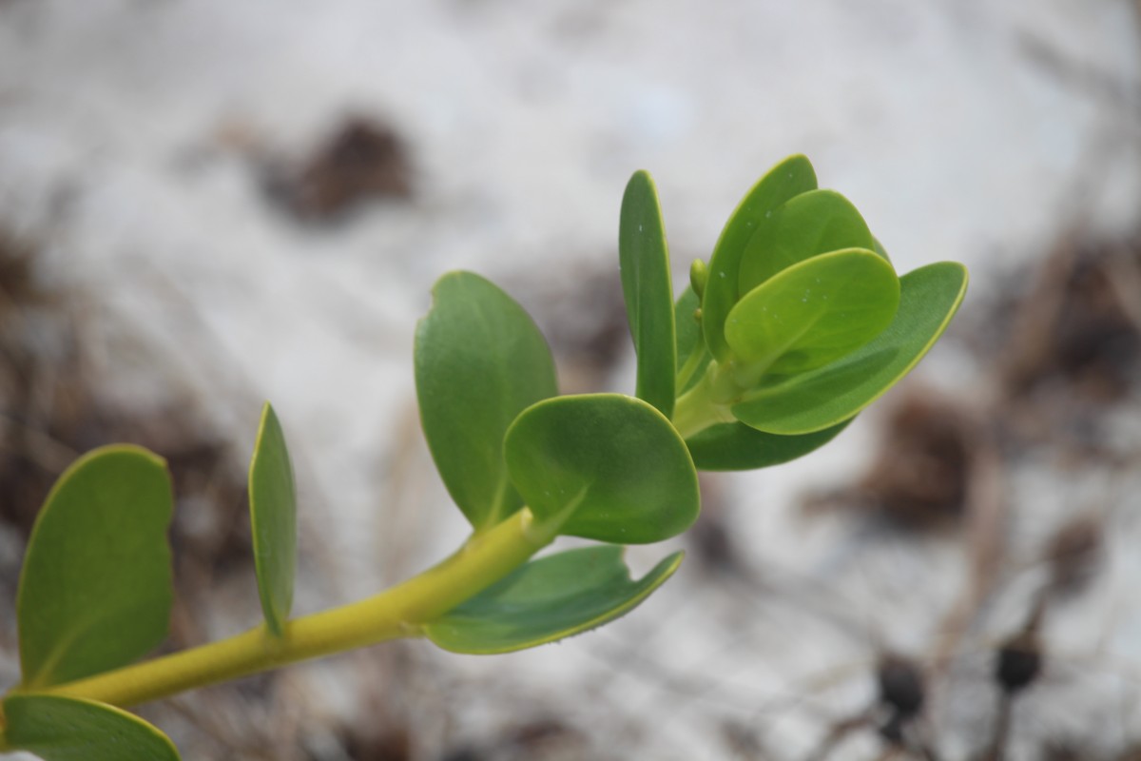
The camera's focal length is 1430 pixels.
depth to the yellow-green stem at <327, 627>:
9.3 inches
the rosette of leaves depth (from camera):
8.8 inches
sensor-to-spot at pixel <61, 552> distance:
10.1 inches
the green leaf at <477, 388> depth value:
10.0 inches
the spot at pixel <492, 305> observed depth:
10.1 inches
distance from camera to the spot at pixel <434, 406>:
9.8 inches
